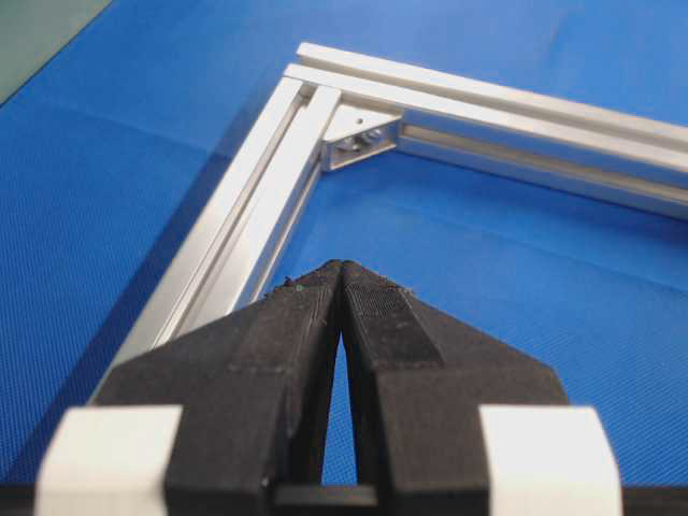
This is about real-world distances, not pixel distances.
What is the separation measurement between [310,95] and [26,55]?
160mm

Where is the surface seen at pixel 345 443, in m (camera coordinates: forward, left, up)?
(0.231, -0.005, -0.064)

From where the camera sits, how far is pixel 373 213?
0.993 feet

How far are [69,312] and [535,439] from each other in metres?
0.232

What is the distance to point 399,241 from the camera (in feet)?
0.961

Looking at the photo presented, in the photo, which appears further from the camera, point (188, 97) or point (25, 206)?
point (188, 97)

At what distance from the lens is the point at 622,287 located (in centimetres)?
28.2

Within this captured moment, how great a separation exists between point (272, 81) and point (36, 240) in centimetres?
14.6

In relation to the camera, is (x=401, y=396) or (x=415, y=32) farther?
(x=415, y=32)

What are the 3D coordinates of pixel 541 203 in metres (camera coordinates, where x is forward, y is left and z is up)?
(0.311, -0.095, 0.023)

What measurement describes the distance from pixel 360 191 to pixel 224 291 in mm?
92

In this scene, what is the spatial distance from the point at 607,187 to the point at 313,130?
0.134 meters

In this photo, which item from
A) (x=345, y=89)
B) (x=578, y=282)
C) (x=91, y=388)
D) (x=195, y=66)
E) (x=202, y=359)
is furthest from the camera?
(x=195, y=66)

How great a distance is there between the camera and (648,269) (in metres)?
0.289

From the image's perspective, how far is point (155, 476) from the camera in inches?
2.48

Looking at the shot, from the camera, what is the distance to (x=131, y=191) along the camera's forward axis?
1.002 feet

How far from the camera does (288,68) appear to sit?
1.090 feet

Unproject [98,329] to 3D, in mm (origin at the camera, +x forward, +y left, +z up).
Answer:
(260, 89, -29)

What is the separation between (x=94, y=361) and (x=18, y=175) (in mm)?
109

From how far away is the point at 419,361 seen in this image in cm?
8.1

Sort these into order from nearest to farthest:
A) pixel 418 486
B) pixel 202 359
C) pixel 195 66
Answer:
pixel 418 486 → pixel 202 359 → pixel 195 66

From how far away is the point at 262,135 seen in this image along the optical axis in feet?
0.996

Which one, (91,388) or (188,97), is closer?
(91,388)
